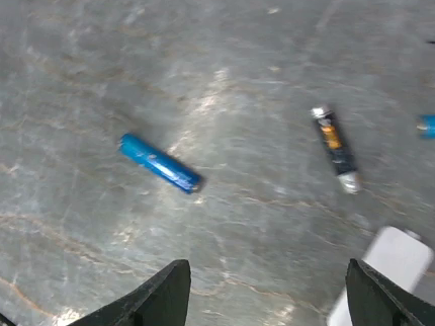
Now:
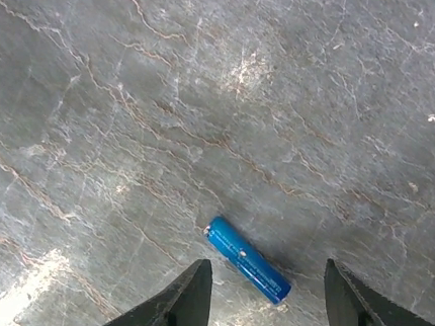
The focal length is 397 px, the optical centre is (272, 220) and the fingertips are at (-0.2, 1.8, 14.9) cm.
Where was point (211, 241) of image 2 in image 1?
[125, 153]
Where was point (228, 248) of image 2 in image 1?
[140, 156]
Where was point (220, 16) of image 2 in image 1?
out of view
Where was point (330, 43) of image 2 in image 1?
out of view
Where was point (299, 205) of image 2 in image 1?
[189, 109]
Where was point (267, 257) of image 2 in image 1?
[175, 159]
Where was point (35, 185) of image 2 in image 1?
out of view
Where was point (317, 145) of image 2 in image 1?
[191, 56]
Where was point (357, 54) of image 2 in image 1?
out of view
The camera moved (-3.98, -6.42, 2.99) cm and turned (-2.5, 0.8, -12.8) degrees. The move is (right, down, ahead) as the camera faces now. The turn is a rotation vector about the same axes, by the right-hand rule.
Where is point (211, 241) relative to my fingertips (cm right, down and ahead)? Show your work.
Match in image 1: (125, 153)
Lens distortion: small
Without the rotation = (125, 153) rotated by (2.5, -0.8, 12.8) degrees = (138, 103)
Disparity in y = 103 - 241 = -138 px
Pixels from centre = 103 - 220 = -117 px
Depth = (focal length * move down - pixels from centre * move ahead) / disparity = (397 * (-6.42) - (-117) * 2.99) / (-138) = (-2548.74 - (-349.83)) / (-138) = -2198.91 / (-138) = 15.9 cm
Right of the camera = (x - centre x) * depth / focal length = (211 - 272) * 15.9 / 397 = -2.4 cm
Down from the camera = (y - centre y) * depth / focal length = (241 - 220) * 15.9 / 397 = 0.8 cm
From the fingertips = (right, down, depth) - fingertips = (-2.4, 0.8, 15.9) - (-0.2, 1.8, 14.9) = (-2.2, -1.0, 1.0) cm
Between the fingers? maybe
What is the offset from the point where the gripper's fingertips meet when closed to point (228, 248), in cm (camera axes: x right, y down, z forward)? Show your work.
Match in image 1: (140, 156)
Lens distortion: small
Without the rotation = (140, 156) rotated by (2.5, -0.8, 12.8) degrees = (152, 109)
Disparity in y = 109 - 248 = -139 px
Pixels from centre = 109 - 220 = -111 px
Depth = (focal length * move down - pixels from centre * move ahead) / disparity = (397 * (-6.42) - (-111) * 2.99) / (-139) = (-2548.74 - (-331.89)) / (-139) = -2216.85 / (-139) = 15.9 cm
Right of the camera = (x - centre x) * depth / focal length = (228 - 272) * 15.9 / 397 = -1.8 cm
Down from the camera = (y - centre y) * depth / focal length = (248 - 220) * 15.9 / 397 = 1.1 cm
From the fingertips = (right, down, depth) - fingertips = (-1.8, 1.1, 15.9) - (-0.2, 1.8, 14.9) = (-1.6, -0.7, 1.0) cm
Between the fingers? maybe
